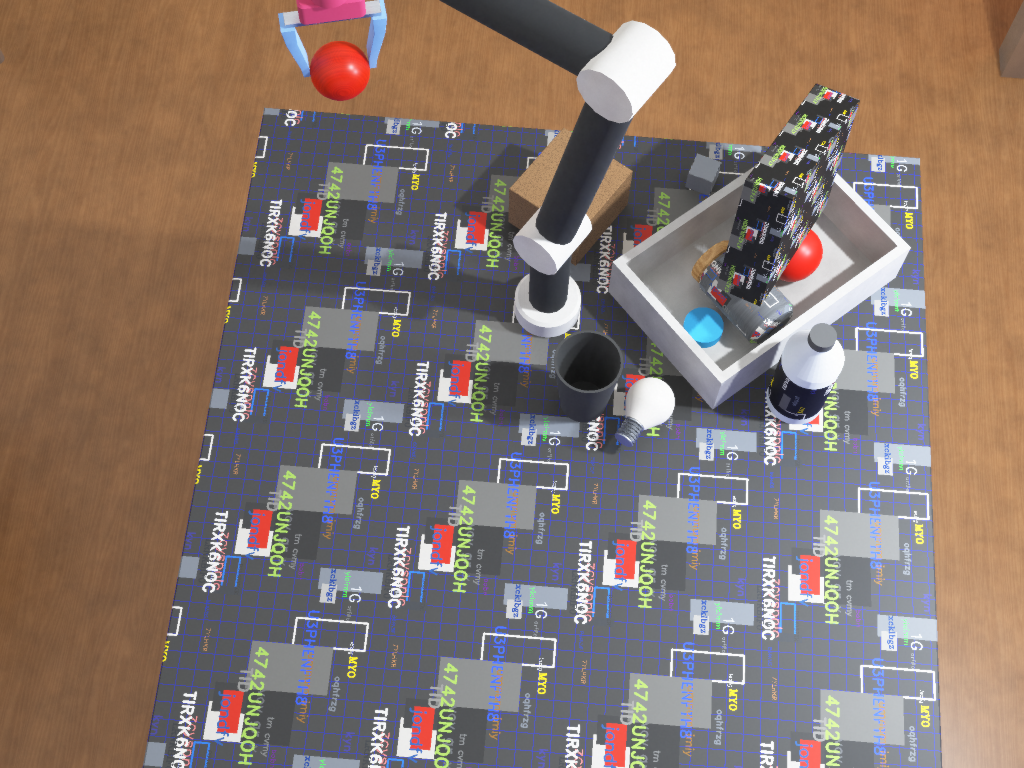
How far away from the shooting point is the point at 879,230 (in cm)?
180.0

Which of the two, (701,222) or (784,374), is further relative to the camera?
(701,222)

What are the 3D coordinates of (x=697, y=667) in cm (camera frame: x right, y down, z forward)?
(20.6, 31.5, 164.4)

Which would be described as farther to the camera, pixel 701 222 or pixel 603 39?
pixel 701 222

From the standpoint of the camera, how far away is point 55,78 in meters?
2.967

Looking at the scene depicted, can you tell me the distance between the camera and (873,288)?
5.980 ft

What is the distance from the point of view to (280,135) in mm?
1929

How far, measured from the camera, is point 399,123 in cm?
193.9

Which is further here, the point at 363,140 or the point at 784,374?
the point at 363,140

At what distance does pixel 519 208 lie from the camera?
6.004ft

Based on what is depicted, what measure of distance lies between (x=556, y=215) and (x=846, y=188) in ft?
1.462

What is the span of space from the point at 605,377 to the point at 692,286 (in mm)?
185

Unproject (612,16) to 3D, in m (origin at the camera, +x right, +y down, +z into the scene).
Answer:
(0.207, -0.756, 3.049)

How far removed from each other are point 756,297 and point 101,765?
1.388 metres

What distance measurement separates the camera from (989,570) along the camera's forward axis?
8.411 ft

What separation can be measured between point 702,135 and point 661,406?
133.2cm

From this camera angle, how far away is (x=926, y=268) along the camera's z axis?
9.222 feet

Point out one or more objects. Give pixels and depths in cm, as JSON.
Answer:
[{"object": "box", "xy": [786, 194], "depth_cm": 158.3}, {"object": "cap", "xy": [704, 326], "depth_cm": 180.0}]
